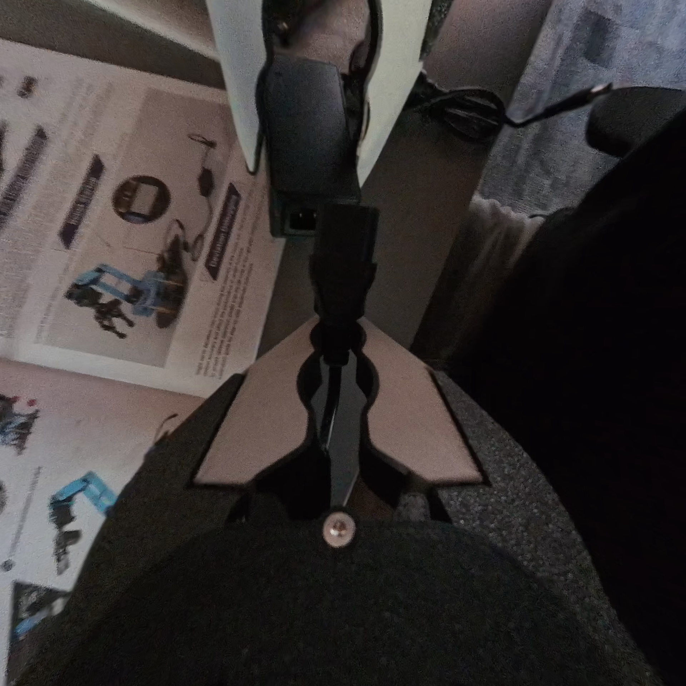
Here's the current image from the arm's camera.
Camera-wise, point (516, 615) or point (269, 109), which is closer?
point (516, 615)
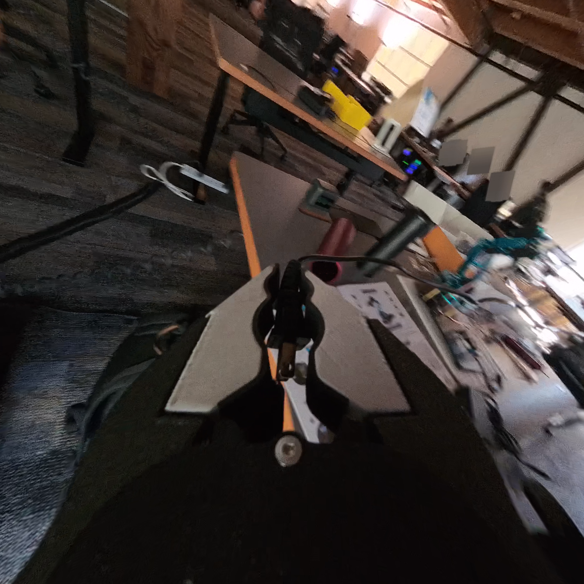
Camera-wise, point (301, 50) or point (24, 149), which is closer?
point (24, 149)
